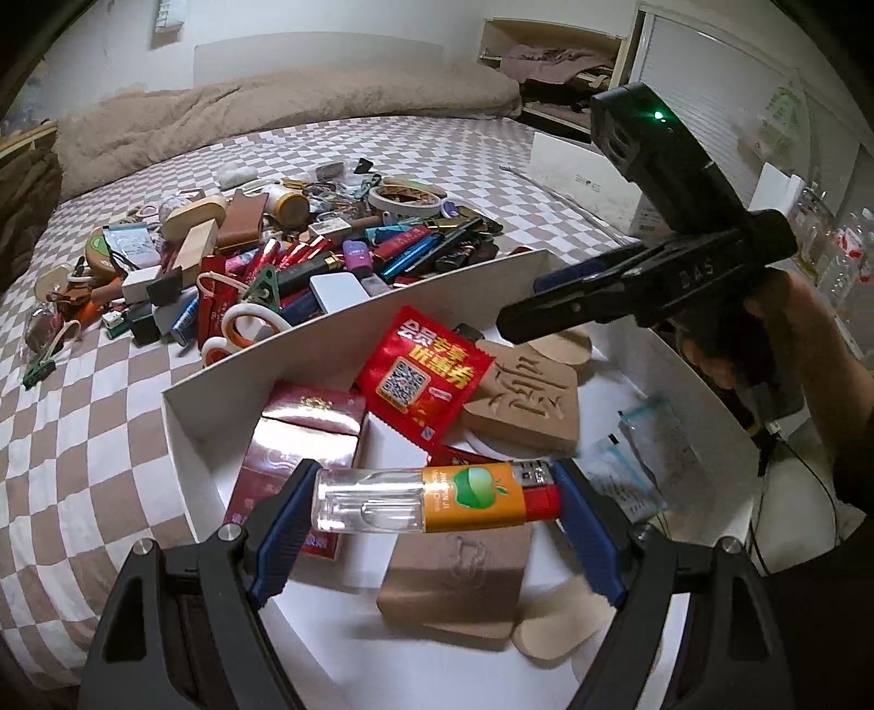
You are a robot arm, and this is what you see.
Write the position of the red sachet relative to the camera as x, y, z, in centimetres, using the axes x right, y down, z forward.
(-0.5, 0.2, 18.9)

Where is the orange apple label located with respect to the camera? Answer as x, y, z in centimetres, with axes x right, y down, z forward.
(0.1, 3.9, 9.9)

